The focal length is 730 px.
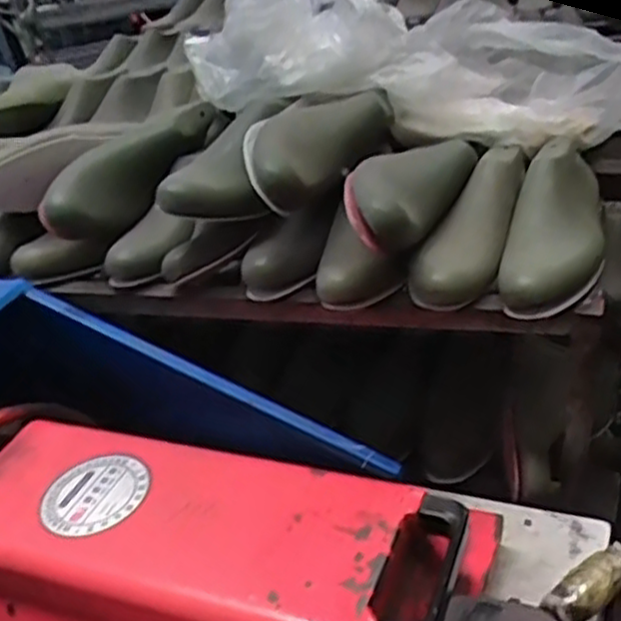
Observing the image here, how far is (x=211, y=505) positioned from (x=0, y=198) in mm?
480

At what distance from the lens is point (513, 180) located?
768 mm

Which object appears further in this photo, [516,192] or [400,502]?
[516,192]

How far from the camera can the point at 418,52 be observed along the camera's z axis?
90.1 centimetres

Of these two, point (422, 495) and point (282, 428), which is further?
point (282, 428)

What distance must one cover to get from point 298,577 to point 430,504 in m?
0.126

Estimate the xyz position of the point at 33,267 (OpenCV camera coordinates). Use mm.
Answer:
(-322, -50, 873)

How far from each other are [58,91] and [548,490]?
967 mm

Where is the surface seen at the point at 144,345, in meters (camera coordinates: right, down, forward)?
(-0.187, 0.040, 0.837)

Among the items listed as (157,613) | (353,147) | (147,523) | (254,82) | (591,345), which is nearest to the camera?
(157,613)

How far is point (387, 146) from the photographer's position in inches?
35.21

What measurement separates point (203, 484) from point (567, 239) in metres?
0.419

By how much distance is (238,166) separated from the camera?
2.397 ft

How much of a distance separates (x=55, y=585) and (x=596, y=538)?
50.2cm

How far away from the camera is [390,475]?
792 mm

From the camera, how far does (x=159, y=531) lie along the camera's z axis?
62.2cm

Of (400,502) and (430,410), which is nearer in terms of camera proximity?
(400,502)

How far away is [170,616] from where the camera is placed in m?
0.562

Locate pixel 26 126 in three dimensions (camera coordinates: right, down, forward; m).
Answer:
(-0.444, -0.288, 1.182)

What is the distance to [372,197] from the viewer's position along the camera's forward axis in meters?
0.671

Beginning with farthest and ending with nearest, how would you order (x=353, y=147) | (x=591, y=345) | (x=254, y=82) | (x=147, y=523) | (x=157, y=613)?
(x=254, y=82)
(x=353, y=147)
(x=591, y=345)
(x=147, y=523)
(x=157, y=613)

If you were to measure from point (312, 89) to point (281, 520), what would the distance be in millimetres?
523

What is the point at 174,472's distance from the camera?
675 mm
